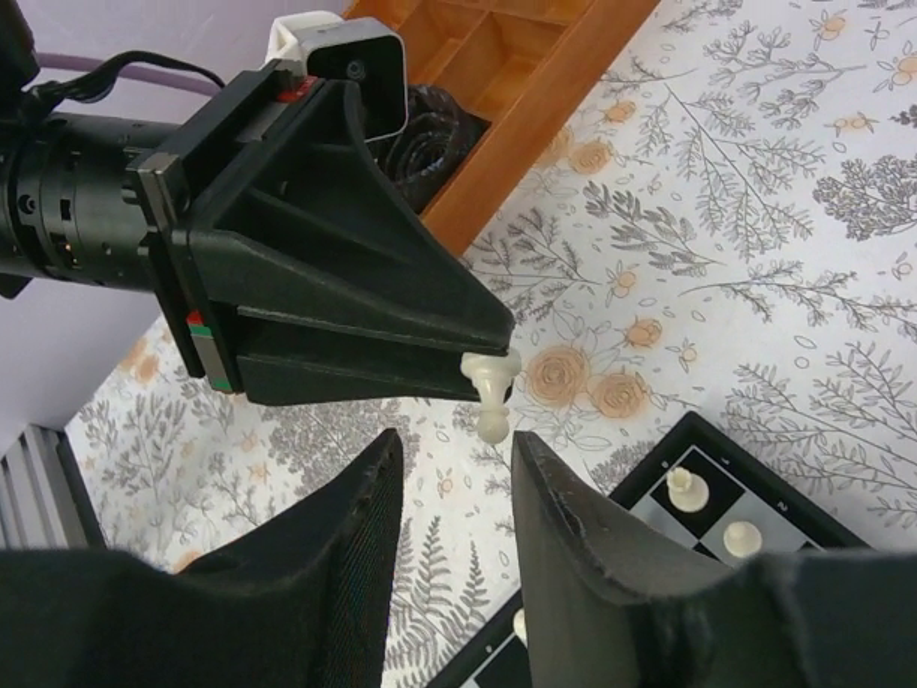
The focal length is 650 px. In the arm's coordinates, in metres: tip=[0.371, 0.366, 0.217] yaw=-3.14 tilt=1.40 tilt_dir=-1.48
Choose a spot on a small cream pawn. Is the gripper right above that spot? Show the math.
Small cream pawn: pixel (493, 370)
Going straight down, the gripper lands at: (665, 587)
Error right in the image ≈ 0.005 m, after correcting for the viewing angle (in raw pixels, the point is left of the landing spot)
Error up in the image ≈ 0.022 m
Image right, in the arm's axes = (cos(yaw), sin(yaw)) = (cos(-3.14), sin(-3.14)) = (-1.000, -0.002)
Image up, in the arm's axes = (-sin(yaw), cos(yaw)) = (0.002, -1.000)
Move = error right × image right + error up × image up = 0.005 × (-1.000, -0.002) + 0.022 × (0.002, -1.000) = (-0.005, -0.022) m
Target = tip + move = (0.371, 0.366) + (-0.005, -0.022) = (0.366, 0.344) m
Distance to move = √((-0.005)² + (-0.022)²) = 0.023 m
Lined up (within 0.02 m)? 0.023 ≥ 0.02, so no
